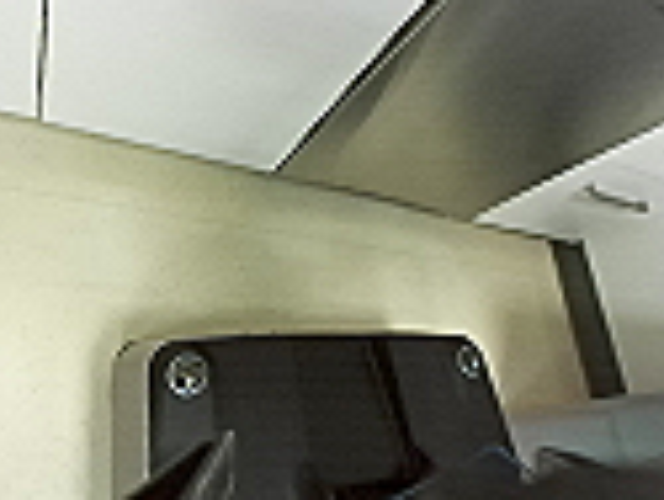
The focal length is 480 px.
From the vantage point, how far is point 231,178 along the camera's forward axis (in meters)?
1.122

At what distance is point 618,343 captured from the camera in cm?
145.1

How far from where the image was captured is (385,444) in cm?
78.9

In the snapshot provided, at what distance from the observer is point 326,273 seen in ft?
3.856

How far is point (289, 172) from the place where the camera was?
1080 mm

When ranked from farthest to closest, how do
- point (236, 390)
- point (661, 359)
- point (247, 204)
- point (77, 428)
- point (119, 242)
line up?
1. point (661, 359)
2. point (247, 204)
3. point (119, 242)
4. point (77, 428)
5. point (236, 390)

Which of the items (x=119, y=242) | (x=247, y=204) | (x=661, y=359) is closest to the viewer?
(x=119, y=242)

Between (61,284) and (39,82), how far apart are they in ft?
1.148

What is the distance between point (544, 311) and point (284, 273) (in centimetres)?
93.2

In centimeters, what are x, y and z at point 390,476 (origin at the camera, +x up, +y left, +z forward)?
(-35.5, -9.0, 76.3)

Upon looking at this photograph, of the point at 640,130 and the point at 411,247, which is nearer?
the point at 640,130

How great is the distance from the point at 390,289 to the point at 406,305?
0.201 ft

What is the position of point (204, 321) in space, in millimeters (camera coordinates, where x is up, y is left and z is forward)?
(-146, 260, 963)

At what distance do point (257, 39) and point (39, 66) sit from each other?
13.68 inches

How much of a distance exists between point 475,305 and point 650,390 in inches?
20.03

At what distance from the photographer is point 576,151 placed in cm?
107.0

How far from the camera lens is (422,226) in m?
1.421

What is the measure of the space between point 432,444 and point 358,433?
0.127m

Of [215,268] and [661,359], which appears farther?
[661,359]

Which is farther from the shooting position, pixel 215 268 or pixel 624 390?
pixel 624 390

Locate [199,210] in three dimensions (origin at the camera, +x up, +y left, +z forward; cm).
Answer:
(8.8, 29.4, 104.6)

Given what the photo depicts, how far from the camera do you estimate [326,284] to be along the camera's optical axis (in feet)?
3.817

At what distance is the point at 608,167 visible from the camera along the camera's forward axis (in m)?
1.146
